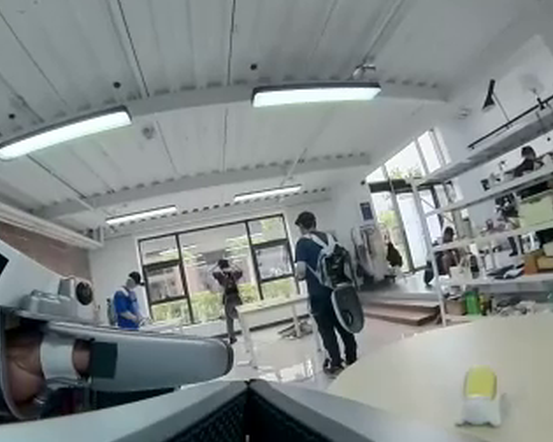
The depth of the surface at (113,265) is 4.2m.
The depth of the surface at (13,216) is 2.4m.
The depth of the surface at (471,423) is 0.4m.
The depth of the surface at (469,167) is 2.7m.
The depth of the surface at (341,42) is 2.1m.
